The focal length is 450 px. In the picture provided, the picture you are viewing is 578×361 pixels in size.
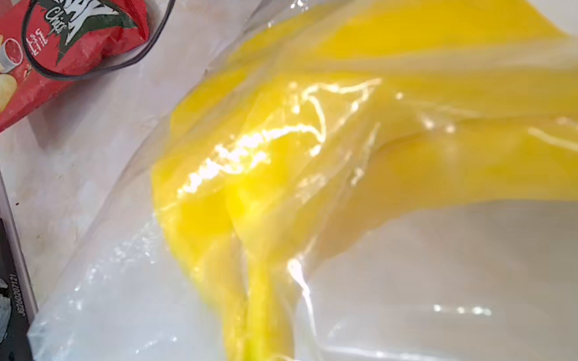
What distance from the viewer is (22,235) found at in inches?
15.36

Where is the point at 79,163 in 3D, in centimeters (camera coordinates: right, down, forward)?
(-18.6, -1.3, 38.8)

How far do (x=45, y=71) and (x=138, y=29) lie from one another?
0.086m

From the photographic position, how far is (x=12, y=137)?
46.2cm

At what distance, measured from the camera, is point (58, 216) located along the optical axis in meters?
0.376

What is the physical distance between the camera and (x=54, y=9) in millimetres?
433

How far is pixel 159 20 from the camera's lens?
405 millimetres

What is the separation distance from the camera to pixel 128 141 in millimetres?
367

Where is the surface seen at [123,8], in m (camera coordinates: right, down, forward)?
(-0.149, -0.140, 0.408)

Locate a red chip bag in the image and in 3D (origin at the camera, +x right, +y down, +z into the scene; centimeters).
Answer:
[53, 42], at (-21.7, -11.6, 41.1)

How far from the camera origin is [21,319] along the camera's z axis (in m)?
0.341

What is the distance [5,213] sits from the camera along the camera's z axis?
41.8cm
